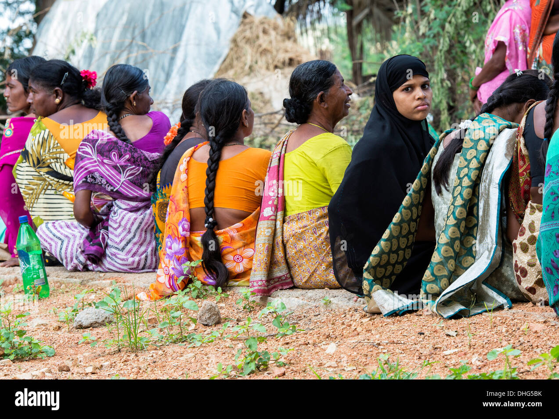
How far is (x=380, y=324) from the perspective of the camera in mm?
2729

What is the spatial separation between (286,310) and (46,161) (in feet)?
8.65

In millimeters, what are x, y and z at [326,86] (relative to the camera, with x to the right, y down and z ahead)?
(297, -781, 3583)

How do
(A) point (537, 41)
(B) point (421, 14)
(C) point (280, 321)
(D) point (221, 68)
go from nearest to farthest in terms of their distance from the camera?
(C) point (280, 321) < (A) point (537, 41) < (B) point (421, 14) < (D) point (221, 68)

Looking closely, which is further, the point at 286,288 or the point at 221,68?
the point at 221,68

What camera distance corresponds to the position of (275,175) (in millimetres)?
3566

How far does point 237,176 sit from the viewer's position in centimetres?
370

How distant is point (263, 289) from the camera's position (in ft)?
11.4

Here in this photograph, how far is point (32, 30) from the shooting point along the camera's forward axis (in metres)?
10.6

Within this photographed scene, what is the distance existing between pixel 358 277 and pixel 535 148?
1.18 metres

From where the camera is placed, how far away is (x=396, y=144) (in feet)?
10.4

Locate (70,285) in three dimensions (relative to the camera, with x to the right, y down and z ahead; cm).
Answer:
(-166, 61, 449)

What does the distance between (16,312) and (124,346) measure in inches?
55.7

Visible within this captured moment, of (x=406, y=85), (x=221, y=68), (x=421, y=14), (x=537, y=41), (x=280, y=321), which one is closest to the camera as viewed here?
(x=280, y=321)

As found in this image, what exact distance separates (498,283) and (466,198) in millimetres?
446

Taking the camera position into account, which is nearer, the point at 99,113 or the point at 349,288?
the point at 349,288

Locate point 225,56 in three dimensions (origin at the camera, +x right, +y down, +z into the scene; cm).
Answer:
(-83, -237, 874)

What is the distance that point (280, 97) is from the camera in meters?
8.54

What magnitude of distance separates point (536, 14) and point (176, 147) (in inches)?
117

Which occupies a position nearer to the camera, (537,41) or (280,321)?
(280,321)

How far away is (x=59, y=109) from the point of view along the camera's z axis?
4887mm

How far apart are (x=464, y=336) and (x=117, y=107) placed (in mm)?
3302

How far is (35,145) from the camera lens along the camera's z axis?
4.67 meters
